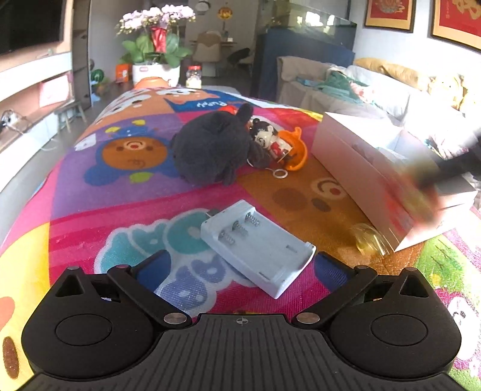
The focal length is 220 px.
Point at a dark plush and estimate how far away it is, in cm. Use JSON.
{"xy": [210, 150], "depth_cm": 19.4}
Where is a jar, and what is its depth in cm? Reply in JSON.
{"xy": [194, 79], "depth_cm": 104.5}
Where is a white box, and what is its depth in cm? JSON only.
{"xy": [376, 168], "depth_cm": 19.8}
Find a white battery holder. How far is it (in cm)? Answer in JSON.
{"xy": [255, 250], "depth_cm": 15.3}
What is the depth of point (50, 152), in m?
1.242
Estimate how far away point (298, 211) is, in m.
0.218
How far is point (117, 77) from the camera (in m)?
3.031
